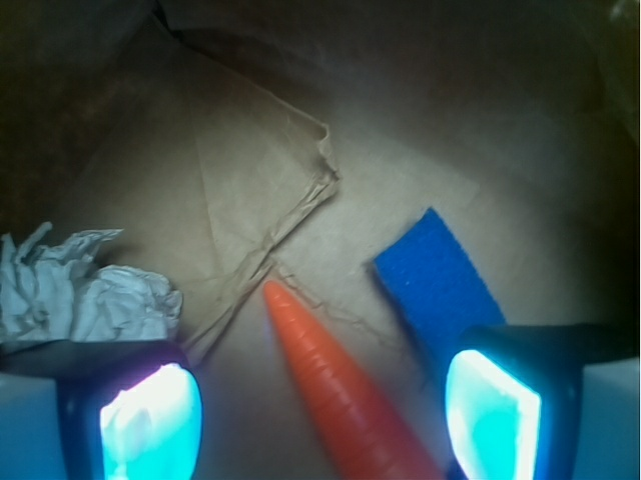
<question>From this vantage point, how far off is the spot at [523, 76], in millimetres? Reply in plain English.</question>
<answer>The estimated depth of the spot at [523, 76] from the camera is 99 mm.</answer>
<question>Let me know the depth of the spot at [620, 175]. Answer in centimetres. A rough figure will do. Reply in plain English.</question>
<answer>The spot at [620, 175] sits 10 cm from the camera.</answer>
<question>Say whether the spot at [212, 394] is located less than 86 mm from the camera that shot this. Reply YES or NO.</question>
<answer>NO</answer>
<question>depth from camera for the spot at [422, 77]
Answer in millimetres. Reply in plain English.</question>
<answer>From the lens, the spot at [422, 77] is about 116 mm away.</answer>
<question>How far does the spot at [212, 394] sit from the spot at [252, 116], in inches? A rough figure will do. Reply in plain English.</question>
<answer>A straight line from the spot at [252, 116] to the spot at [212, 394] would be 4 in long.</answer>
